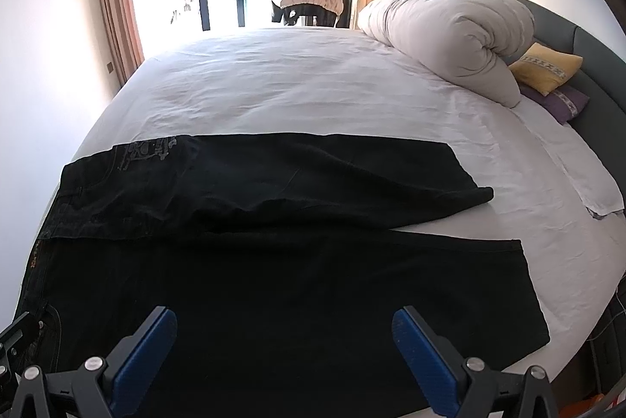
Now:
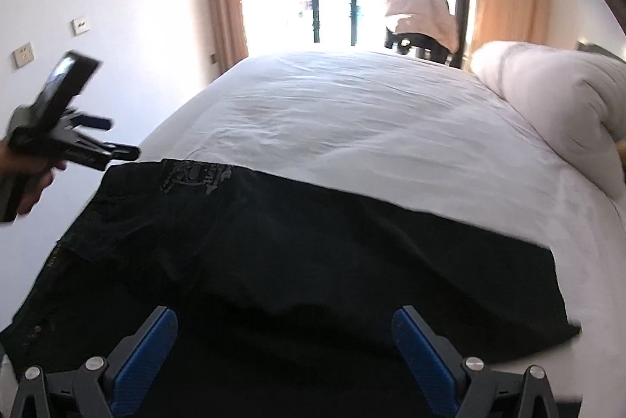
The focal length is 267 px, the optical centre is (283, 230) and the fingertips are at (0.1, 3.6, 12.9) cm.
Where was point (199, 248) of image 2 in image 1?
[172, 196]
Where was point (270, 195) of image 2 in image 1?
[214, 148]
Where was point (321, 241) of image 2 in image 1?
[263, 168]
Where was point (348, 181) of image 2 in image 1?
[268, 128]
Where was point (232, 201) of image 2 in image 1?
[186, 158]
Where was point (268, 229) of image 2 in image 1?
[221, 168]
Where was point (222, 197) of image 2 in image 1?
[176, 159]
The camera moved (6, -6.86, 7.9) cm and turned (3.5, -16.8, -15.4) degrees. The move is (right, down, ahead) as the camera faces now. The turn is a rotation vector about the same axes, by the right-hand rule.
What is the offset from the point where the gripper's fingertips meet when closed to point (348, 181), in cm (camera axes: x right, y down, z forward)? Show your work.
In image 1: (268, 128)
Lens distortion: too large to triangulate
Depth by eye ≈ 35.8 cm
Right of the camera ≈ 8.9 cm
Down from the camera ≈ -6.9 cm
Offset = (right, down, depth) - fingertips = (8.9, -6.9, 35.8) - (0.1, 3.6, 12.9) = (8.8, -10.5, 22.9) cm
Is that point where the fingertips would close? no
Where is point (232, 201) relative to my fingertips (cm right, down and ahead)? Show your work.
In image 1: (186, 158)
Lens distortion: too large to triangulate
Depth by eye ≈ 33.3 cm
Right of the camera ≈ -6.5 cm
Down from the camera ≈ -3.8 cm
Offset = (right, down, depth) - fingertips = (-6.5, -3.8, 33.3) - (0.1, 3.6, 12.9) = (-6.6, -7.4, 20.4) cm
Is that point where the fingertips would close? no
